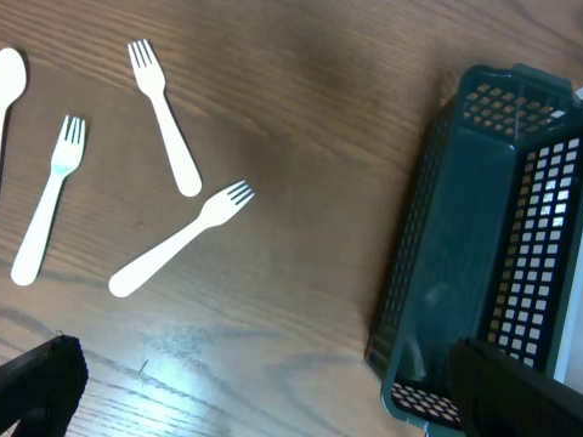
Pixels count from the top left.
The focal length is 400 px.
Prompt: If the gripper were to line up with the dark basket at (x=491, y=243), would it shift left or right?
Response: right

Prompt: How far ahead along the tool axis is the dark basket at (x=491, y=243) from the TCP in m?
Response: 0.278

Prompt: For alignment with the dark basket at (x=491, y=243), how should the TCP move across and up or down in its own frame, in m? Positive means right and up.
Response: (0.233, -0.126)

